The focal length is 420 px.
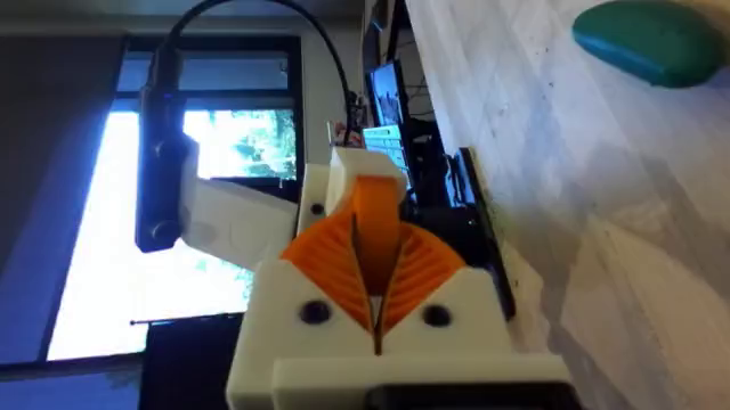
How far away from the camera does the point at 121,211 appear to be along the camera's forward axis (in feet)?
8.575

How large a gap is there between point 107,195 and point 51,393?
1.140 metres

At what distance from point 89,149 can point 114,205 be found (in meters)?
0.417

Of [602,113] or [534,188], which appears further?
[534,188]

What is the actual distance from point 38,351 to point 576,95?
2833mm

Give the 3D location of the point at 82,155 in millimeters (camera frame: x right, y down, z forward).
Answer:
(-1835, -279, 2657)

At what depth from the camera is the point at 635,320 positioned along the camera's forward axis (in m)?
0.237

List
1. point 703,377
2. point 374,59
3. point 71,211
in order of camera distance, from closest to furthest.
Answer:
point 703,377, point 374,59, point 71,211

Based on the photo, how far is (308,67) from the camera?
3.221m

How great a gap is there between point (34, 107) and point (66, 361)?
166.0 centimetres

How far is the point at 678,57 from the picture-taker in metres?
0.171

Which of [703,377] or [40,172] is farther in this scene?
[40,172]

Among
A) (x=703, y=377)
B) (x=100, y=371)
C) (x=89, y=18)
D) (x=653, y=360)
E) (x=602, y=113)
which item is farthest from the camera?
(x=89, y=18)

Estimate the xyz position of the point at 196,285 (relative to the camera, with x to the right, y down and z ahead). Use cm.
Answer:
(-105.5, 52.7, 253.8)

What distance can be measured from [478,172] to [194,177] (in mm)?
290

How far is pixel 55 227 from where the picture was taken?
246.0 cm

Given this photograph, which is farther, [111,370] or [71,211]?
[71,211]

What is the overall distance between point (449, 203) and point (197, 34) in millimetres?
3315

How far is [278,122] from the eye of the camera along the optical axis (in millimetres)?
3301

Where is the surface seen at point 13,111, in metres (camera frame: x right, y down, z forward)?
(-2.302, -0.569, 2.683)

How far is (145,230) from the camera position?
0.308m

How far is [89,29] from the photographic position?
9.645ft

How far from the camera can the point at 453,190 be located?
50.4 centimetres
